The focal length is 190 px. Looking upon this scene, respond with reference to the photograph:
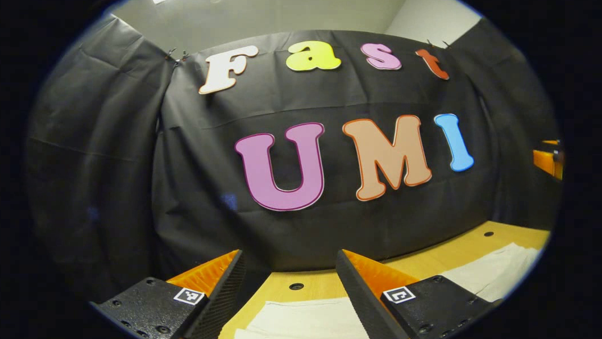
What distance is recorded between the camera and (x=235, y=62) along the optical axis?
2.225 ft

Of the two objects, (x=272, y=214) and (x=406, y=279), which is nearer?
(x=406, y=279)

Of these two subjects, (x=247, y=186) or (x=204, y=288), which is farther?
(x=247, y=186)

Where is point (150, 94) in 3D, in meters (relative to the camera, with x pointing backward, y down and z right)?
(-0.554, -0.399, -0.682)

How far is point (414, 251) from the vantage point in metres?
0.57

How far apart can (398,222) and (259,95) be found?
0.78 meters

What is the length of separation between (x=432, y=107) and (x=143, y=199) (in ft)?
4.36

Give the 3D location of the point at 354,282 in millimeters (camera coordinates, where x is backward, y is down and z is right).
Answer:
(-86, 76, 33)

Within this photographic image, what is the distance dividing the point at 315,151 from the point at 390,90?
467 millimetres

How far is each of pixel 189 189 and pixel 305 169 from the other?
47.1cm

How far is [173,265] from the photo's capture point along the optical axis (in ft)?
1.91

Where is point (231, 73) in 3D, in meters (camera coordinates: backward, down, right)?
(-0.673, -0.498, -0.309)

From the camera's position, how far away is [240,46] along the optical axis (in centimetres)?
68.0

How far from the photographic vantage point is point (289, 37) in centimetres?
69.8

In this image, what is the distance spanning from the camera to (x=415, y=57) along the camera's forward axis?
696mm

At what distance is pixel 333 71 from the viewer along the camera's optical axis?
2.226 feet

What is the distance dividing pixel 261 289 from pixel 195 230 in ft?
1.23

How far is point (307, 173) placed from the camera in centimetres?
63.0

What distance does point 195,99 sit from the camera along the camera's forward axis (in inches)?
25.67

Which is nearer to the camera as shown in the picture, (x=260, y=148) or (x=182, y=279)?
(x=182, y=279)

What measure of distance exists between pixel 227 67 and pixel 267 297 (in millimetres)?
1077
